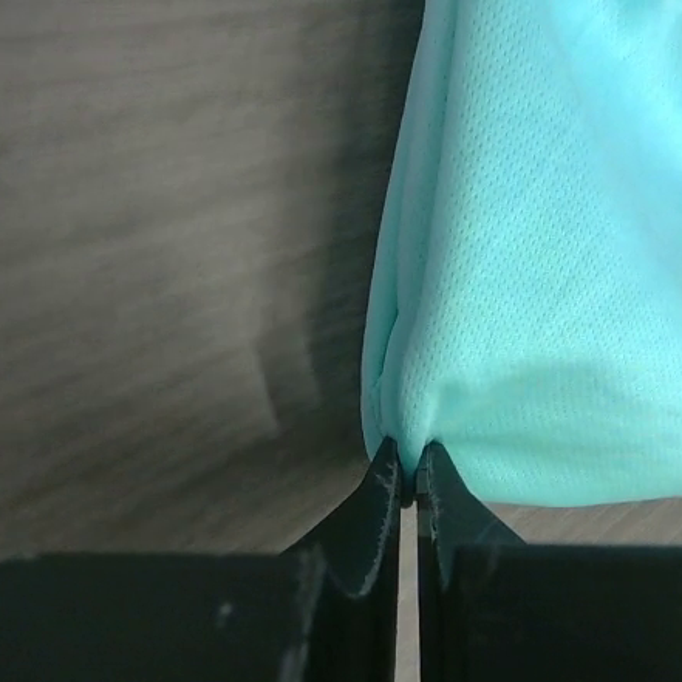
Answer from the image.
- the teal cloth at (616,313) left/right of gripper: Right.
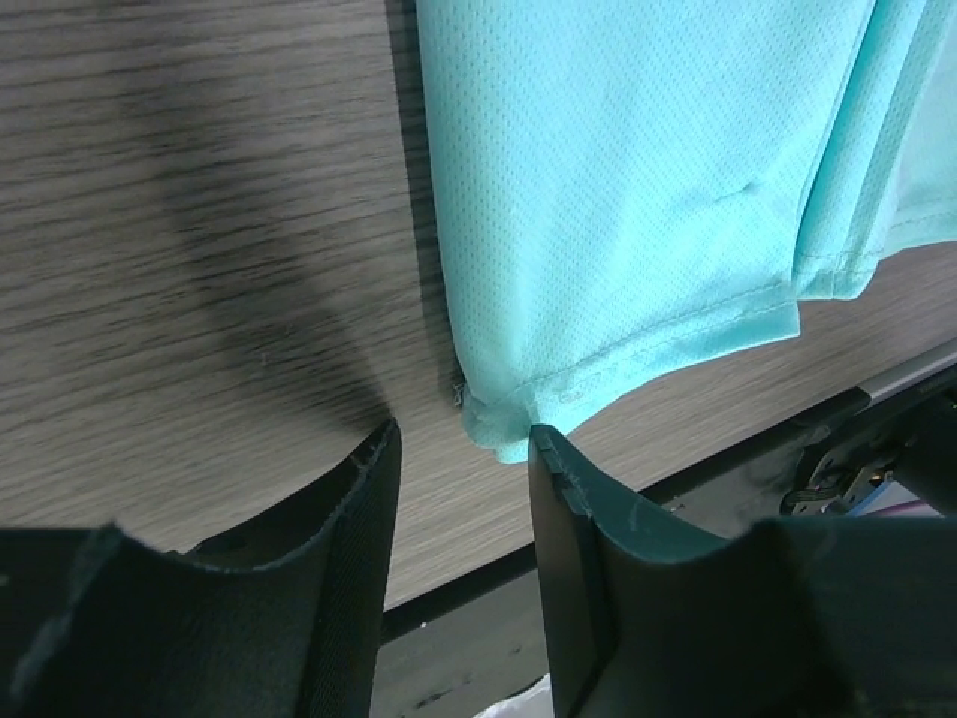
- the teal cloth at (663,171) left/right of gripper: Right.
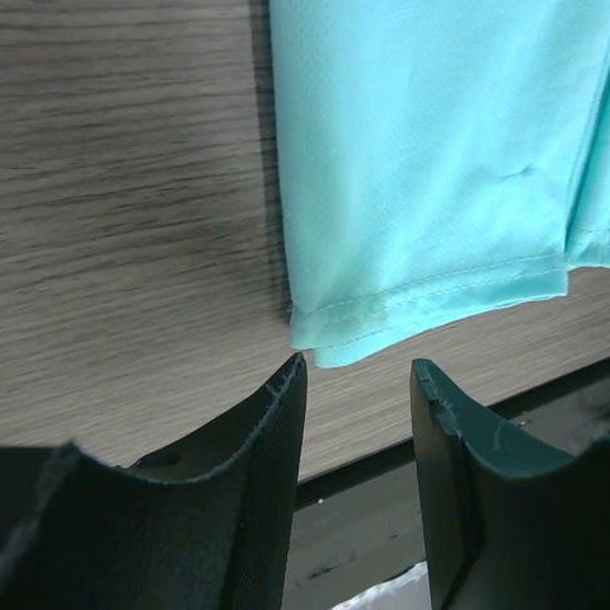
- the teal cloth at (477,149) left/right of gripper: Right.
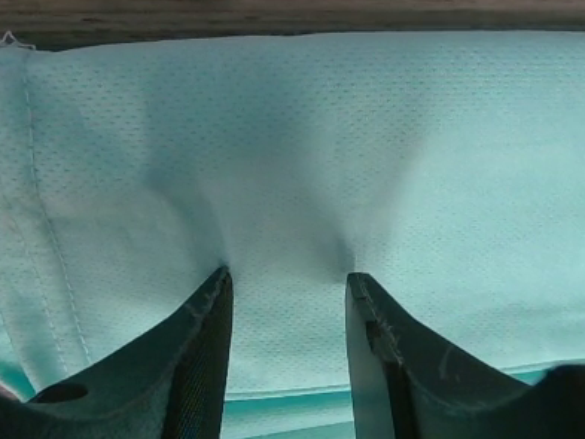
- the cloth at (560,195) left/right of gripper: Right.
